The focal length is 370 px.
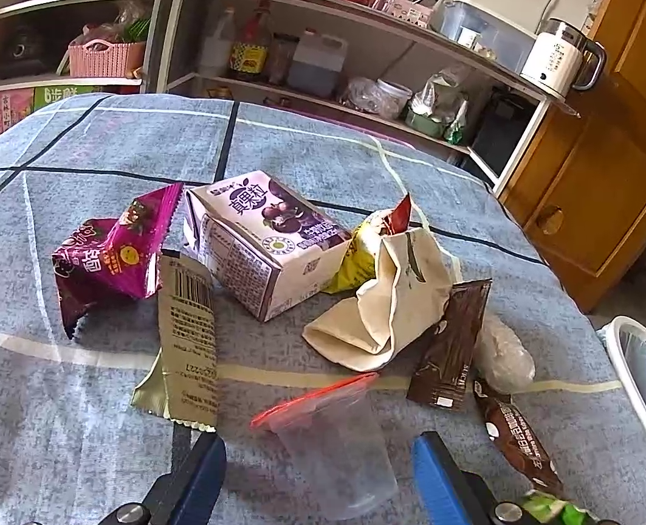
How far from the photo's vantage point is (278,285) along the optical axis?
0.158 metres

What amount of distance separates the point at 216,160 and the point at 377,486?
10.38 inches

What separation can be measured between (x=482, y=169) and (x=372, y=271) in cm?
113.3

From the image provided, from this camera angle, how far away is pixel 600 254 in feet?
4.267

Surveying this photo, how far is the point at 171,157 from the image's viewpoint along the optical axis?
0.919 ft

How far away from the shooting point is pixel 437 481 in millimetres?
83

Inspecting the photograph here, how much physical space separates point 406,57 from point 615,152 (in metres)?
0.838

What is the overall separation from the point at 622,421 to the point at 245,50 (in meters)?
1.266

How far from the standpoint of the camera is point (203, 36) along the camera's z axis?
101.6 centimetres

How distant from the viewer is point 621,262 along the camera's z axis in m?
1.300

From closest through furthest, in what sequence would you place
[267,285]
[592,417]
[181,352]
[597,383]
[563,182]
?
1. [181,352]
2. [267,285]
3. [592,417]
4. [597,383]
5. [563,182]

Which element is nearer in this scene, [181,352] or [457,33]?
[181,352]

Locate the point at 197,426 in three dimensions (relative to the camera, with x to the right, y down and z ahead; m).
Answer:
(-0.043, 0.053, 0.112)

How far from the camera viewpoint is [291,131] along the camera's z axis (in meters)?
0.391

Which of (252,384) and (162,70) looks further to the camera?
(162,70)

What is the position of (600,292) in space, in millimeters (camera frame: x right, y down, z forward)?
(1298, 68, 1406)

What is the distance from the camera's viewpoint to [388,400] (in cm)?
15.7

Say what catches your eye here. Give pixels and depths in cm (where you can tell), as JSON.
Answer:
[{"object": "crumpled clear bag", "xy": [503, 353]}, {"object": "gold wrapper", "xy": [187, 341], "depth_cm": 13.2}, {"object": "purple milk carton", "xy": [260, 244], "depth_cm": 16.1}, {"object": "clear plastic cup", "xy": [333, 457]}, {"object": "cream paper bag", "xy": [388, 305]}, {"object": "magenta wrapper", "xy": [108, 256], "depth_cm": 12.8}]
